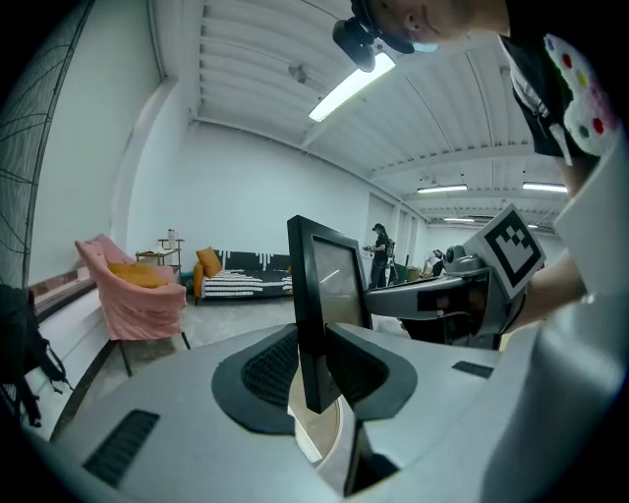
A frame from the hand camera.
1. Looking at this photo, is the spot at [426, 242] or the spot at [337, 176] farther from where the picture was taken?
The spot at [426, 242].
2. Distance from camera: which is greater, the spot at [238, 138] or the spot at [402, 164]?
The spot at [402, 164].
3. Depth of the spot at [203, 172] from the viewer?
Approximately 5.8 feet.
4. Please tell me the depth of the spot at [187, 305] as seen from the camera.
Approximately 4.7 feet.
